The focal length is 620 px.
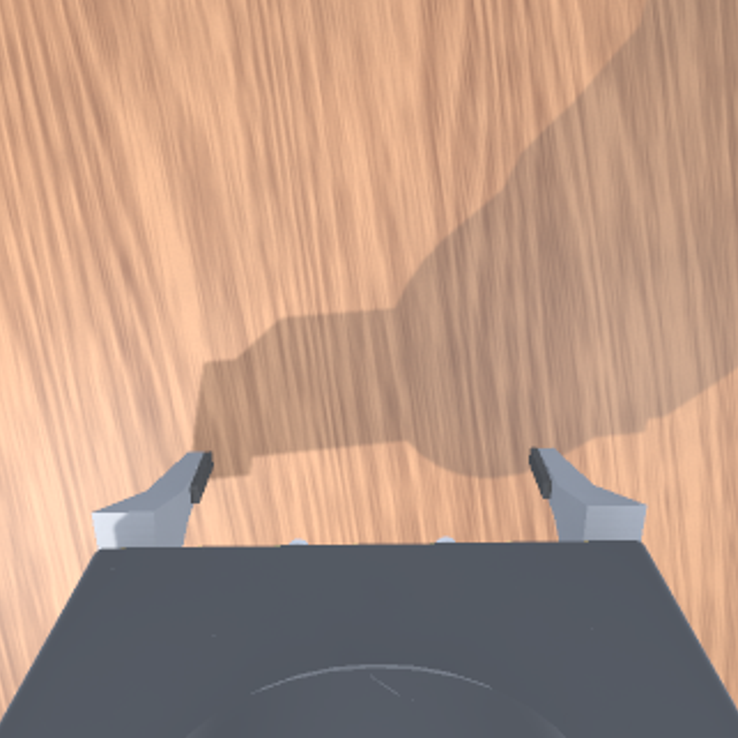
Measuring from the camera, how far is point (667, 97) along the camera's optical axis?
7.28 inches

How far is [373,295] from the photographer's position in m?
0.191

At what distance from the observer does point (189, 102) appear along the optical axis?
0.560 feet

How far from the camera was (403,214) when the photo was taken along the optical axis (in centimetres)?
18.6

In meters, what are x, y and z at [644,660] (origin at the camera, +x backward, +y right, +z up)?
(-0.121, 0.050, -0.051)

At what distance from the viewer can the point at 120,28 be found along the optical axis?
164 millimetres

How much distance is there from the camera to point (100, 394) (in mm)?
190

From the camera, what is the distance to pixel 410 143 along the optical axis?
0.591 feet

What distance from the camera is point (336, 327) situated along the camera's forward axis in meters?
0.193

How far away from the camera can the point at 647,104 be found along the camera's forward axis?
18.5cm
